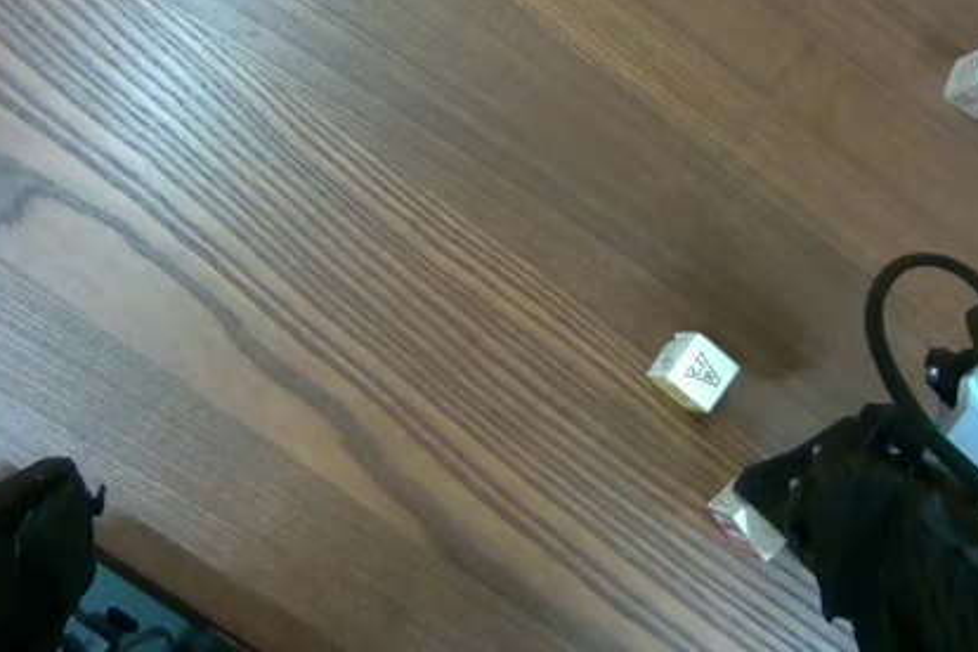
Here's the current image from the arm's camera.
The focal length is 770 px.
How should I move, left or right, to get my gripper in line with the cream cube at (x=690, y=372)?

right

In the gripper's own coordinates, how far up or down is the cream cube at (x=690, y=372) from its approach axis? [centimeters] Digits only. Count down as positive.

16.7

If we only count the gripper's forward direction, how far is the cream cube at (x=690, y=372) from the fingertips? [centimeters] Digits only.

25.0

